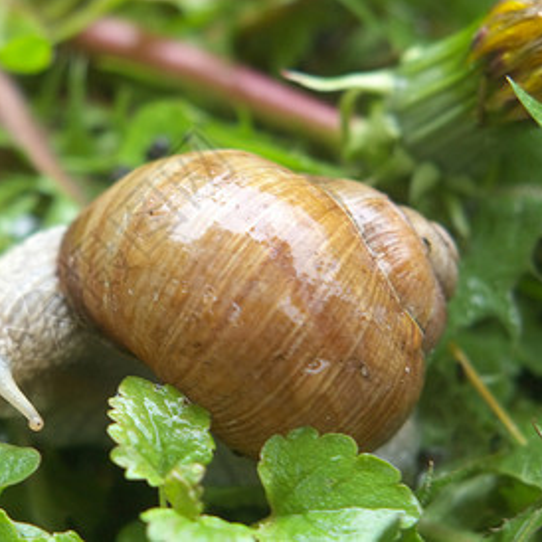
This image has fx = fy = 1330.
Could you tell me the width of the serrated green leaf at (157, 432)? Use inches. Answer: 0.4
Determine the length of the brown snail shell at (264, 293). Use inches. Answer: 1.5
Estimate the distance between the camera and the serrated green leaf at (157, 432). Use inches. Answer: 5.1
